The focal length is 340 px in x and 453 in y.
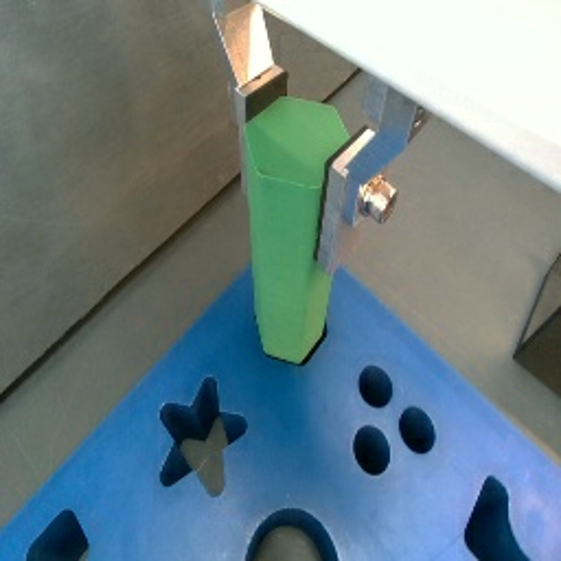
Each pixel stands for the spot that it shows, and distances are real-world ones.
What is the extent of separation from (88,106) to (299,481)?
239mm

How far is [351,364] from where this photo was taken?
0.20 meters

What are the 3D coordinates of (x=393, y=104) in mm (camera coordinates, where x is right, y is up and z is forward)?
(32, 36, 91)

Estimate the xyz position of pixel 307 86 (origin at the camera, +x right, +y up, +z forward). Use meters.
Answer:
(0.038, 0.165, 0.383)

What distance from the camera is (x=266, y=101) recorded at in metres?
0.14

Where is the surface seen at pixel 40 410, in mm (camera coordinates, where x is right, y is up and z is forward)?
(-160, -66, 234)

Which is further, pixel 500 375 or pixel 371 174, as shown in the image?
pixel 500 375

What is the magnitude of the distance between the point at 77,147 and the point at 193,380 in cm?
16.0

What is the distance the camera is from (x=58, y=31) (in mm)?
231

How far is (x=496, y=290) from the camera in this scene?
0.921 ft

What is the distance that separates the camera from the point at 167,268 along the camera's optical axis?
288 millimetres

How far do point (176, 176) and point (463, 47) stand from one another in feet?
0.86

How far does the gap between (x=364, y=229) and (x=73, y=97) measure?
0.795 feet

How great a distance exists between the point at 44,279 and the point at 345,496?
0.743 feet

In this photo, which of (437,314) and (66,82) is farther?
(437,314)

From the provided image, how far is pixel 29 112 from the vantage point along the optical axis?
0.743ft

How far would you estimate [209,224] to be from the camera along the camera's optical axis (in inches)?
12.20

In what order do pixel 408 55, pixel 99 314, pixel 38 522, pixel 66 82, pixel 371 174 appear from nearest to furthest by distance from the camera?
1. pixel 408 55
2. pixel 371 174
3. pixel 38 522
4. pixel 66 82
5. pixel 99 314

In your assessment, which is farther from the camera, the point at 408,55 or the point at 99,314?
the point at 99,314

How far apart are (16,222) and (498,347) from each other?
35.0 centimetres

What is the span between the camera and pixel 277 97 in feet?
0.47

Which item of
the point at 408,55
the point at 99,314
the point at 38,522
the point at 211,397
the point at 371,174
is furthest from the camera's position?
the point at 99,314

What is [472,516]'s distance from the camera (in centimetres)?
19.5
